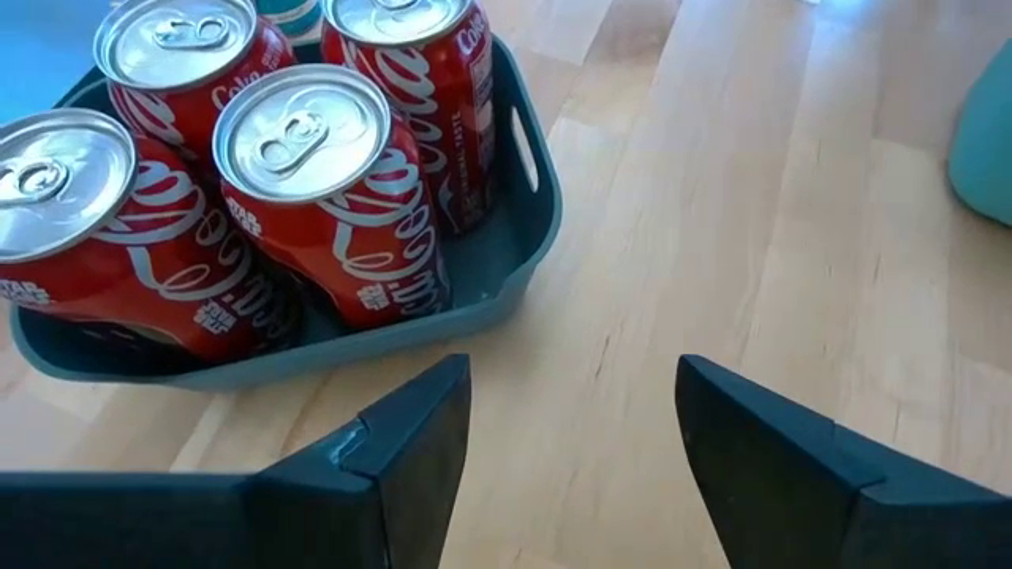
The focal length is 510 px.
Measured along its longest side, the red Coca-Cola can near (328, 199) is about 10 centimeters.
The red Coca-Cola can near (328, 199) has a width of 6 centimeters.
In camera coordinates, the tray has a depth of 27 centimeters.
